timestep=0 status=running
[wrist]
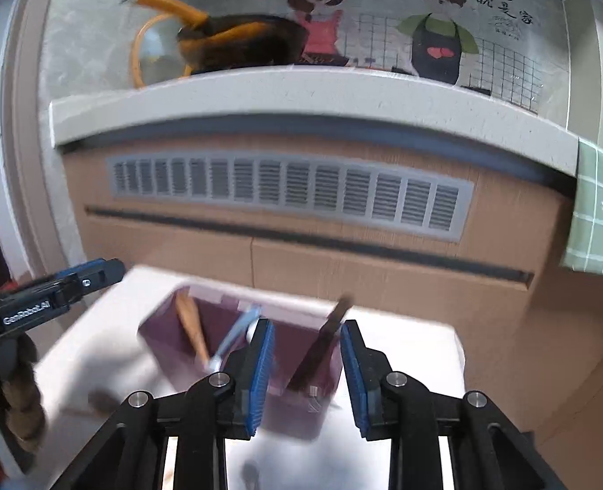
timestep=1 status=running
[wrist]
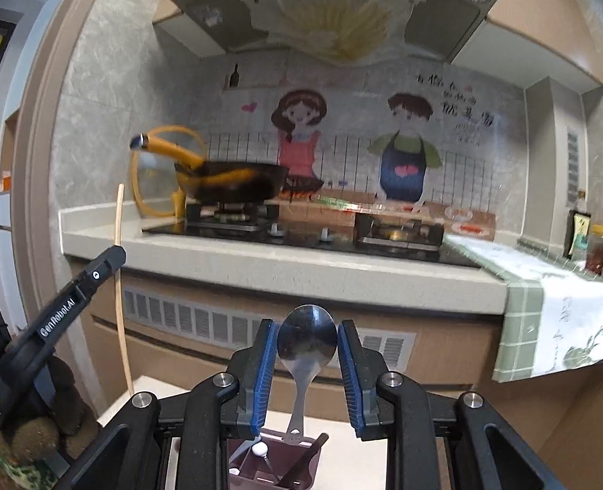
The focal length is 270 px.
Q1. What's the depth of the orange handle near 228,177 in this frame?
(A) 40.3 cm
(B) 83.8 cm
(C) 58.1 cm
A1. C

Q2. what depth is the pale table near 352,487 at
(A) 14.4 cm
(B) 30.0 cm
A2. B

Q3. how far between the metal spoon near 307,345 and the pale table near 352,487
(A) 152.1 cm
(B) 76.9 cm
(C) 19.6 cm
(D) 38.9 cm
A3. D

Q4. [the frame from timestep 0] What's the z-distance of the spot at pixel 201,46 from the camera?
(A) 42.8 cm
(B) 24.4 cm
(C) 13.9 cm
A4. A

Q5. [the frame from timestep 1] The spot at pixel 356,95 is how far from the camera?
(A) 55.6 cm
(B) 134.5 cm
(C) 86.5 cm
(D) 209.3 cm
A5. C

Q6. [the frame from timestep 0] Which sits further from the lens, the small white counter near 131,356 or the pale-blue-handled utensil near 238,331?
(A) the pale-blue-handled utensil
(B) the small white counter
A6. B

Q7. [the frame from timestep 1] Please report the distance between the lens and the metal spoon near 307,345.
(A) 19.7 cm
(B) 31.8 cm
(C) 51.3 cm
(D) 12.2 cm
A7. D

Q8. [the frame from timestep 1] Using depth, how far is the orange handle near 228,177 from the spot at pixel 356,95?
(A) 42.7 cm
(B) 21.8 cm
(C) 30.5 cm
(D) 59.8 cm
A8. D

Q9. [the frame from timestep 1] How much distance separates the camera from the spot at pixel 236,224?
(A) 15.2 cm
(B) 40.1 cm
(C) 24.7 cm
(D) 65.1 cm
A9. D

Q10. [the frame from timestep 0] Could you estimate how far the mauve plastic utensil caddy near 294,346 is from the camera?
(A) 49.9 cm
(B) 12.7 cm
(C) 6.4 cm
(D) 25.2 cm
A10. D

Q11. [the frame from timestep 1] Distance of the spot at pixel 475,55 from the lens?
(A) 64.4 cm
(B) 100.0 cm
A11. A

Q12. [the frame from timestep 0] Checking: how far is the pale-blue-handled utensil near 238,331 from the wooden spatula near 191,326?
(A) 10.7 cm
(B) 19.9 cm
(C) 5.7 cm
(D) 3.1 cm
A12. C

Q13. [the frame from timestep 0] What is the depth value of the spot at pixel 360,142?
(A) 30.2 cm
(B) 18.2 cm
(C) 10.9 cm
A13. A

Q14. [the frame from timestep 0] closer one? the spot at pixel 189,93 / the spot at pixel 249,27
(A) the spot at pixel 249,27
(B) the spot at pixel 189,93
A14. B

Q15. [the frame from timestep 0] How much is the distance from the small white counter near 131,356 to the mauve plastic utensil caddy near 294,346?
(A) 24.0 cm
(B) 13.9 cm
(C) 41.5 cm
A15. A

